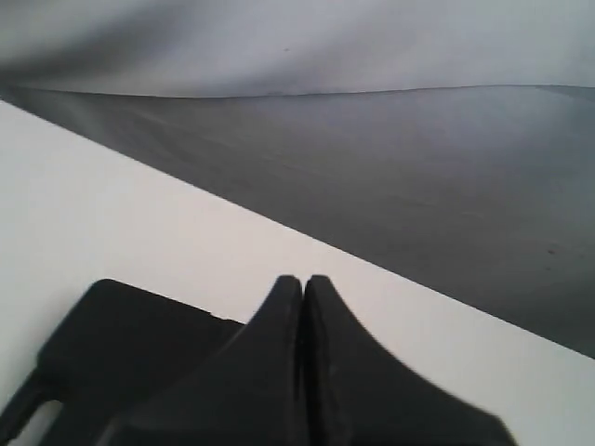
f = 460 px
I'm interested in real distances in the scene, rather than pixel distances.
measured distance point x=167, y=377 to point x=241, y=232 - 0.217 meters
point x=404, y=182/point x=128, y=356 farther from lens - point x=404, y=182
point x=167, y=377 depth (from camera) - 0.342 meters
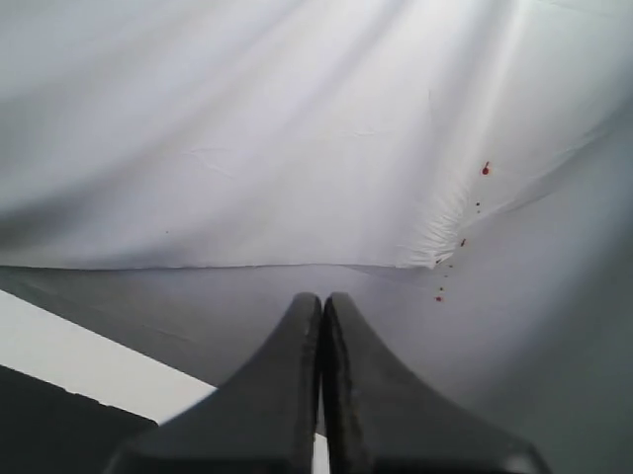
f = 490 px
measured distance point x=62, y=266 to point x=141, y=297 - 0.195 meters
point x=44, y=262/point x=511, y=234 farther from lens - point x=44, y=262
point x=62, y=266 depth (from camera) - 1.091 meters
